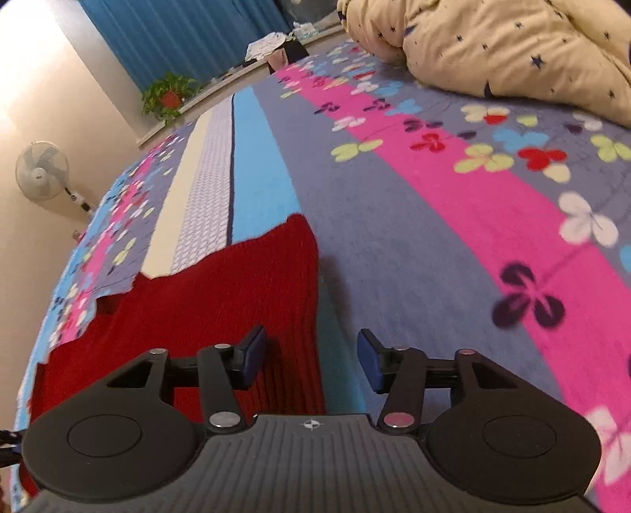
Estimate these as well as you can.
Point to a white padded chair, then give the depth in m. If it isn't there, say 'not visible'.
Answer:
not visible
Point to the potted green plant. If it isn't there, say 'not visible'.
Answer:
(170, 94)
